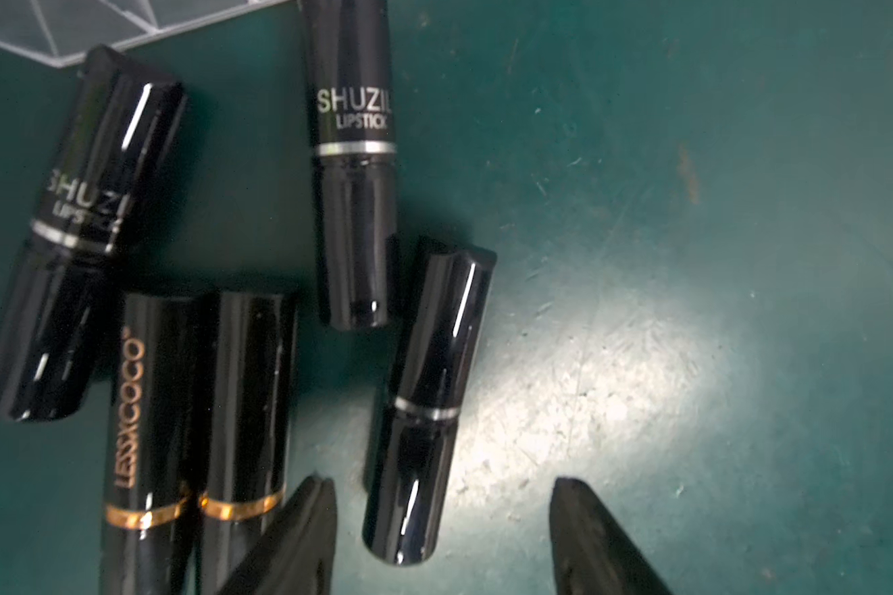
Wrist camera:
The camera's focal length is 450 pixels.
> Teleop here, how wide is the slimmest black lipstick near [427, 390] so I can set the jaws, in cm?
1.8
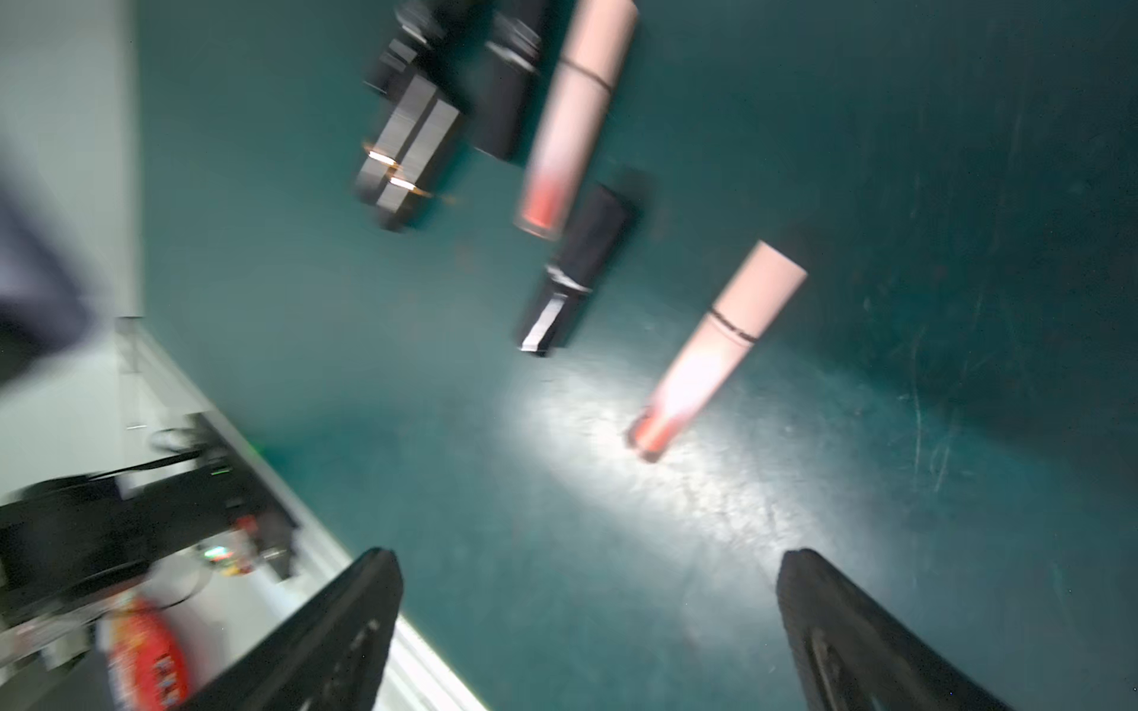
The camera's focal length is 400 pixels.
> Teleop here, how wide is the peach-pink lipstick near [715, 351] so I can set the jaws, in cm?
2.0
